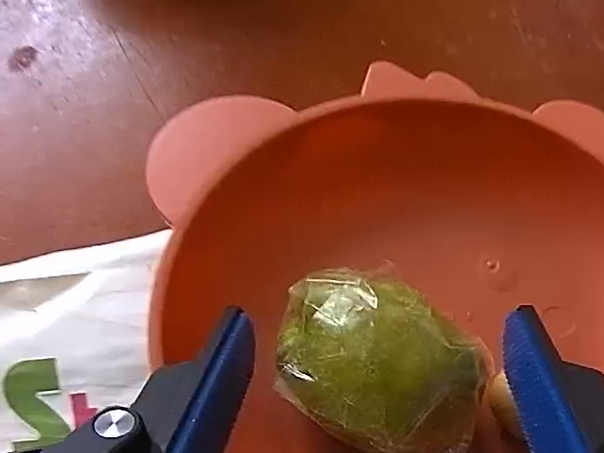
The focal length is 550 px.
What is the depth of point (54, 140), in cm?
16.0
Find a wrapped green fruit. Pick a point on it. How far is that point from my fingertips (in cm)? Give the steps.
Where the fingertips would meet: at (374, 332), depth ≈ 13.1 cm
Wrapped green fruit: at (377, 368), depth ≈ 10.7 cm
Forward = object depth − fingertip depth = 10.7 − 13.1 = -2.4 cm
Right of the fingertips ≈ 0.1 cm
Down from the fingertips ≈ 0.1 cm
Straight-line distance = √(forward² + right² + down²) = √((-2.4)² + 0.1² + 0.1²) = 2.4 cm
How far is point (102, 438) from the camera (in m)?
0.07
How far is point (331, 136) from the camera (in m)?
0.16
